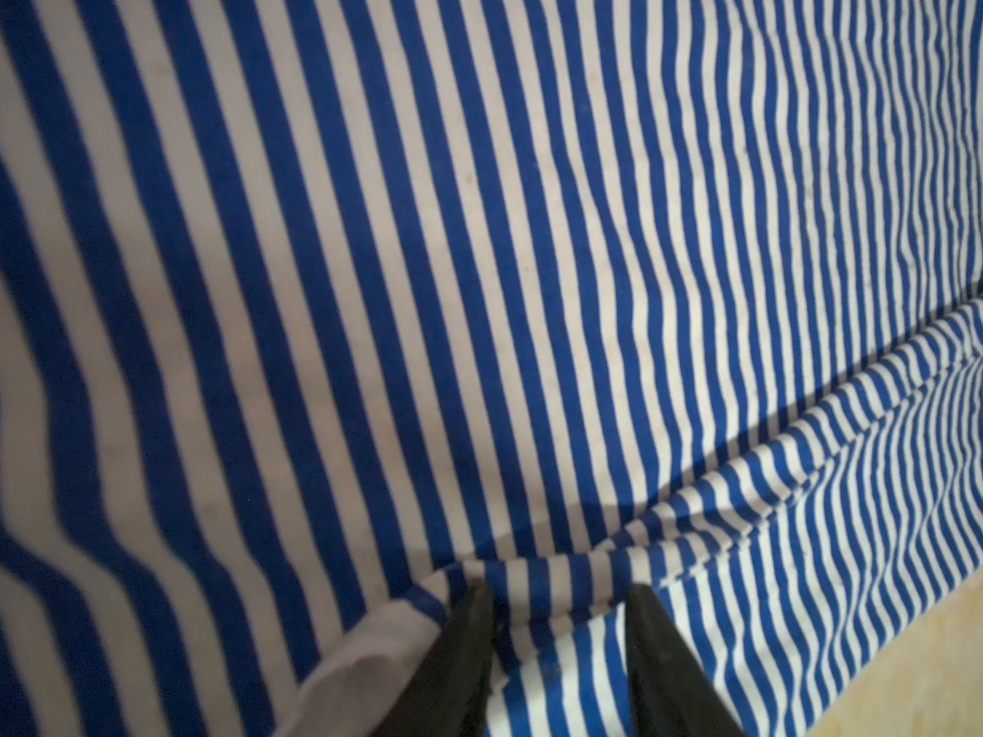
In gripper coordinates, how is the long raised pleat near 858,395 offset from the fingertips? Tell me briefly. It's 111 millimetres right, 12 millimetres up and 70 millimetres forward.
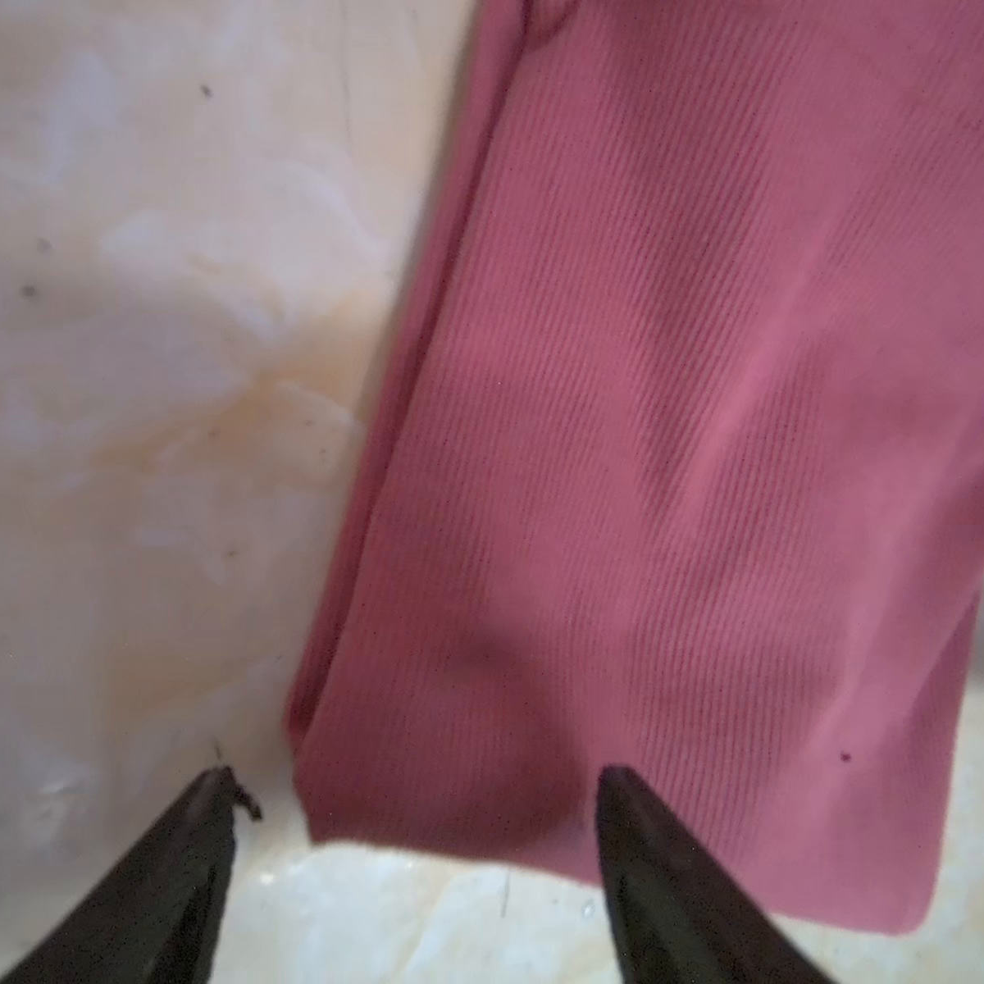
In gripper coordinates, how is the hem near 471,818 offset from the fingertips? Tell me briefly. It's 12 millimetres right, 12 millimetres down and 6 millimetres forward.
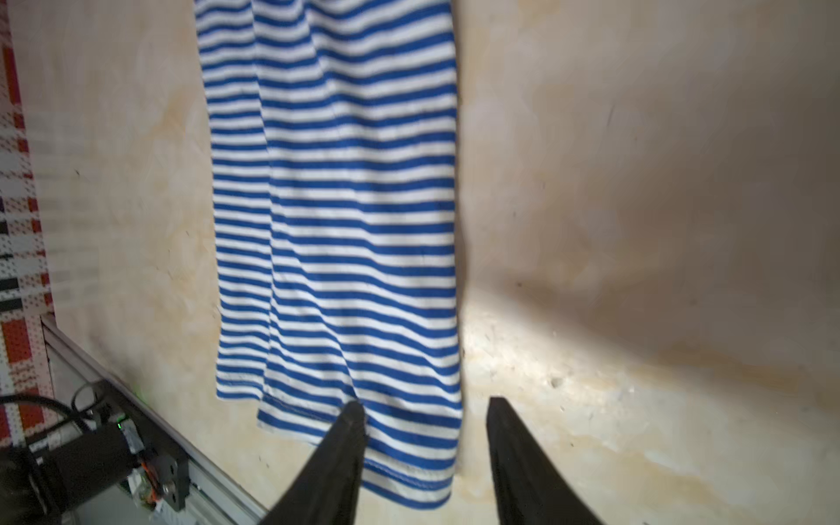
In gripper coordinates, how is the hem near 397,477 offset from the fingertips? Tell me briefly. It's 14 millimetres left, 89 millimetres down and 33 millimetres forward.
